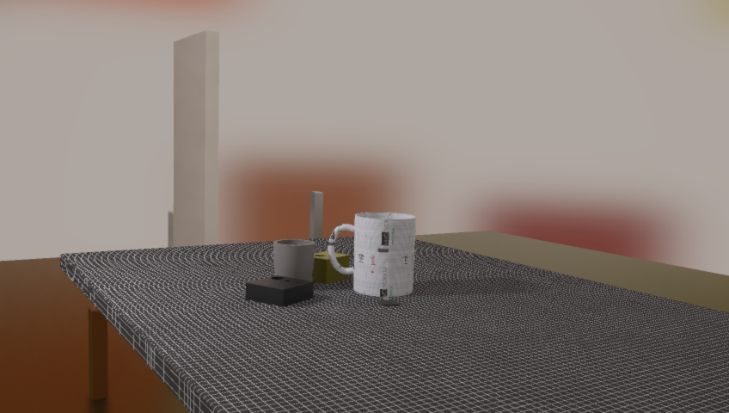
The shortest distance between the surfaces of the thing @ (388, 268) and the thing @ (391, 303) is 0.3 inches.
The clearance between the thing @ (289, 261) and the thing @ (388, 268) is 0.8 inches.
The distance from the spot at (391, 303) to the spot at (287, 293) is 5.8 inches.
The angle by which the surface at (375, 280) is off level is 89°.
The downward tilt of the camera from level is 6°.
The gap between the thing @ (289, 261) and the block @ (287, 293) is 0.4 inches.
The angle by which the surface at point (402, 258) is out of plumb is 1°.
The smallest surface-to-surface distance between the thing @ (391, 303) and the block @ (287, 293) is 3.9 inches.
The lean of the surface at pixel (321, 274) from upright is 0°.
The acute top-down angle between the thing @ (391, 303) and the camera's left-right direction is 83°.
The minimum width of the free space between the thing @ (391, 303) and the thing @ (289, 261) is 4.9 inches.
